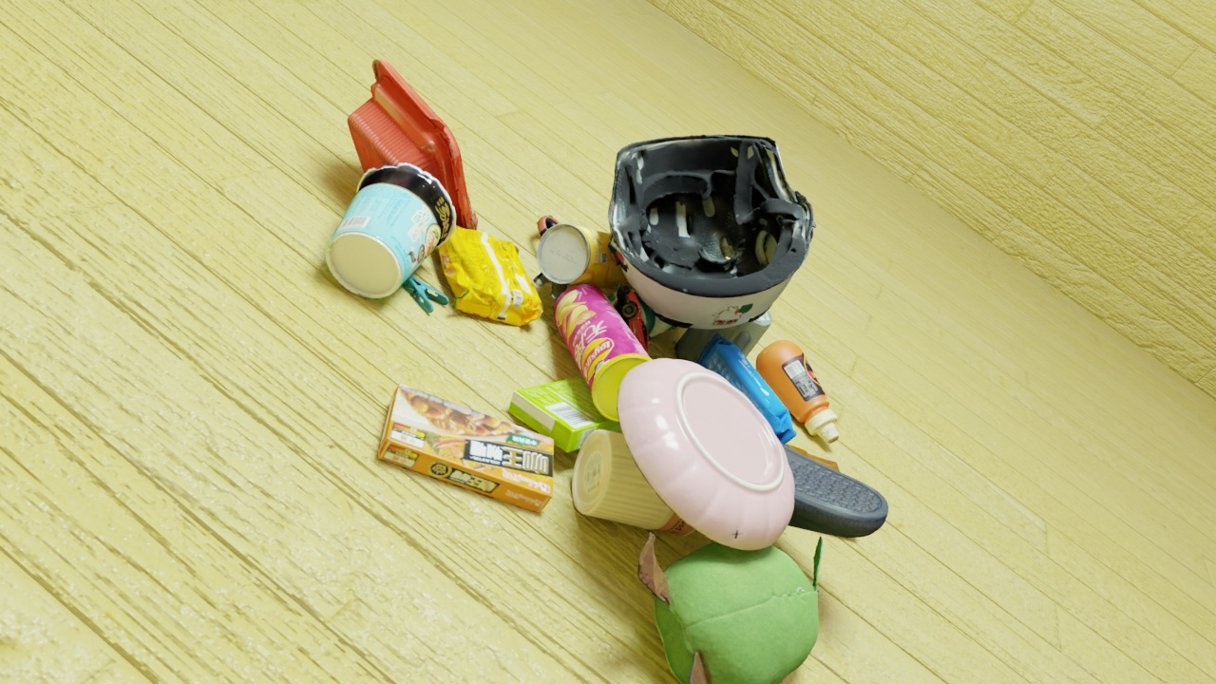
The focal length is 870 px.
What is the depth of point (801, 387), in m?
1.107
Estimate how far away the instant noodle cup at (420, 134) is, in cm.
98.8
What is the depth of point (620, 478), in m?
0.759
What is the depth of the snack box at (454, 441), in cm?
76.7
